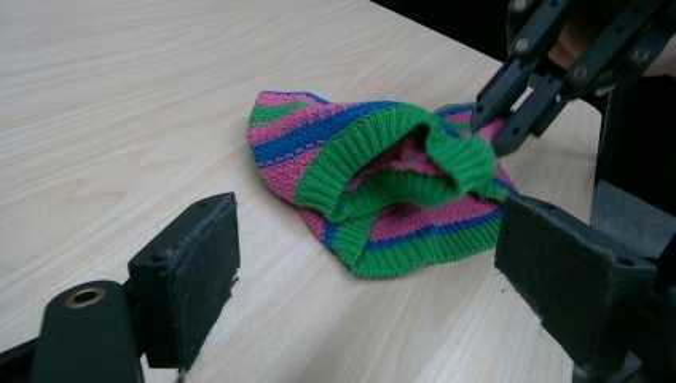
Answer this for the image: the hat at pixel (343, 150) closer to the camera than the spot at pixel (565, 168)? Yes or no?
Yes
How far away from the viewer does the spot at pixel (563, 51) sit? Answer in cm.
About 19.7 centimeters
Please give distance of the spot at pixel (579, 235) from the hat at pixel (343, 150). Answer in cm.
About 12.6 centimeters
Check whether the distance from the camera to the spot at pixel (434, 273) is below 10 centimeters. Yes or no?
No
